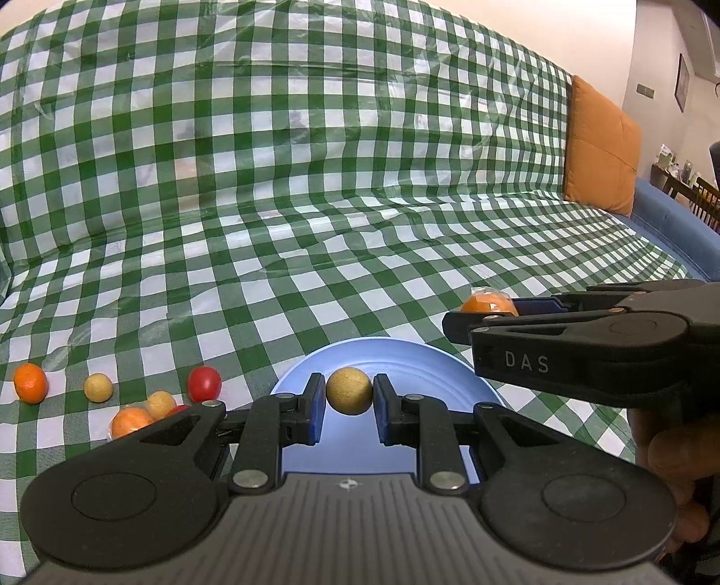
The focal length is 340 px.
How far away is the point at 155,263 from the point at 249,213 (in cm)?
17.5

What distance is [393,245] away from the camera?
1.592 feet

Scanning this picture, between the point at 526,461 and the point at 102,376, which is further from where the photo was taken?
the point at 102,376

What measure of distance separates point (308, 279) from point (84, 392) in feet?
0.935

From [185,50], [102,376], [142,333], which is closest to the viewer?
[102,376]

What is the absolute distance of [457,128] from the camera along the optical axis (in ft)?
2.023

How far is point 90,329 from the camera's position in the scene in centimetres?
28.4

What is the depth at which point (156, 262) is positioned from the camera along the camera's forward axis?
388 mm

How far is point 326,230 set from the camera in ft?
1.593

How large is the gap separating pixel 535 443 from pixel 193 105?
526 millimetres

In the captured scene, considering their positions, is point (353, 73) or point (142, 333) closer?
point (142, 333)

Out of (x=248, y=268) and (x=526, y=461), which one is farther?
(x=248, y=268)

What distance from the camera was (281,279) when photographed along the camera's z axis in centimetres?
39.4

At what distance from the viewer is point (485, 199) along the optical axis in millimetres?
655

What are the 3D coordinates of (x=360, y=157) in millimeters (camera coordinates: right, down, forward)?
(16, -257, 563)

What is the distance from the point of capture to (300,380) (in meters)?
0.269

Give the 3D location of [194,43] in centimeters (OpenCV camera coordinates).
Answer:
(-23.0, -37.6, 34.1)

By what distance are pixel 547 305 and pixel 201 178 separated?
0.479 m

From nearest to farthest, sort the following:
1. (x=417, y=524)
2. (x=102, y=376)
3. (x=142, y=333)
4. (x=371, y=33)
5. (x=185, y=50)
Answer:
(x=417, y=524), (x=102, y=376), (x=142, y=333), (x=185, y=50), (x=371, y=33)

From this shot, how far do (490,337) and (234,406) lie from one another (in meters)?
0.224

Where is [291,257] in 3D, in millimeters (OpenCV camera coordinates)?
(-78, -56, 430)

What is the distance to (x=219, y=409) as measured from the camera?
0.292ft

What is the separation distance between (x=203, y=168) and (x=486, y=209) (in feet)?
1.779
